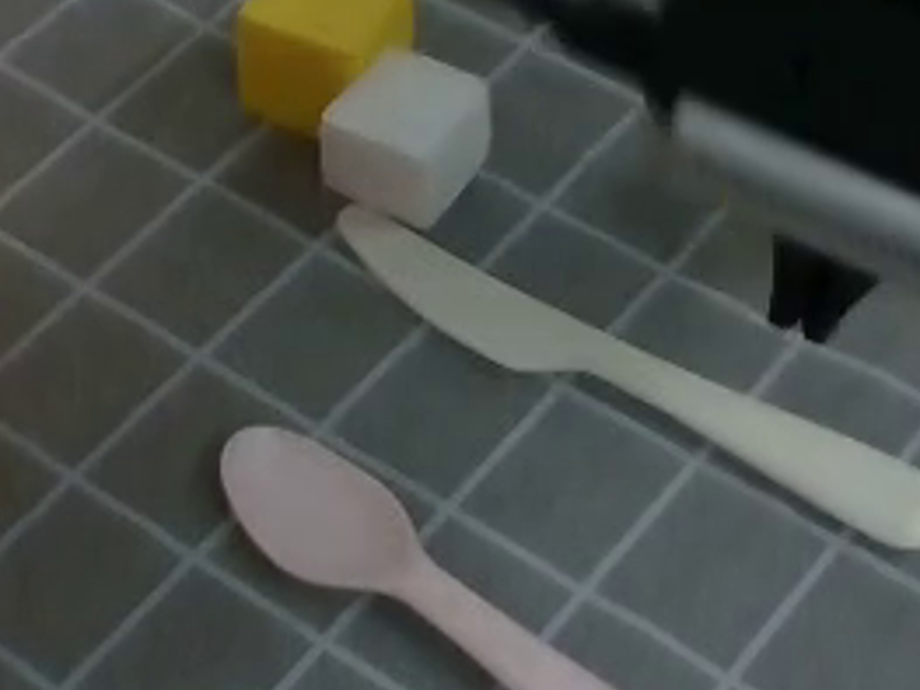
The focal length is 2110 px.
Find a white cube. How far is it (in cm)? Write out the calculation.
Location: (404, 134)
Edge pixels: (332, 105), (481, 166)
Size in pixels = √((481 - 332)² + (166 - 105)²) = 161 px
Actual size ≈ 4.3 cm
Depth = focal length · actual size / size in pixels = 2110 · 4.3 / 161 = 56.4 cm
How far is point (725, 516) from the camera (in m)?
0.513
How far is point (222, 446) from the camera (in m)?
0.534
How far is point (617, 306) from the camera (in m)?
0.558
